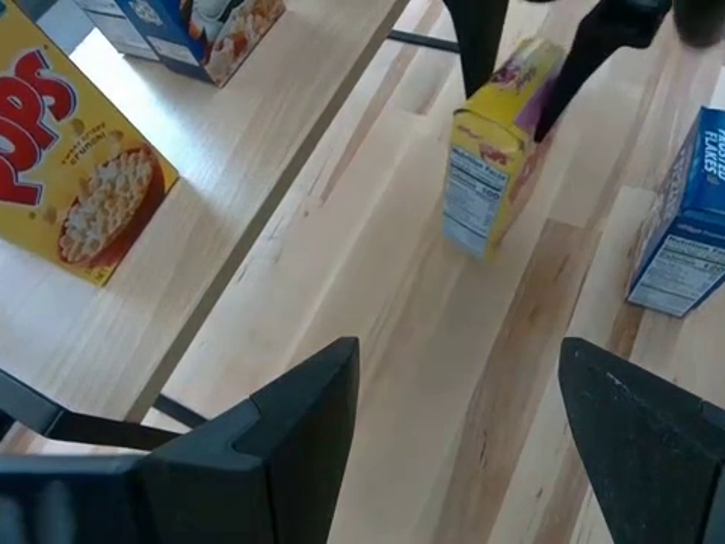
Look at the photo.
Imagine arms parked at each side of the frame. Which arm, left or right, would need to stretch more to reach the blue cereal box near (709,225)?
Answer: Left
Does moving the yellow cereal box near (53,176) to the image centre require decreasing its x-coordinate?
Answer: No
Would the test x > width / 2 evaluate to true for the blue cereal box near (709,225)?
Answer: Yes
If you faced the camera, which of your ears, left or right, would be nearer to the yellow cereal box near (53,176)?
Answer: Right
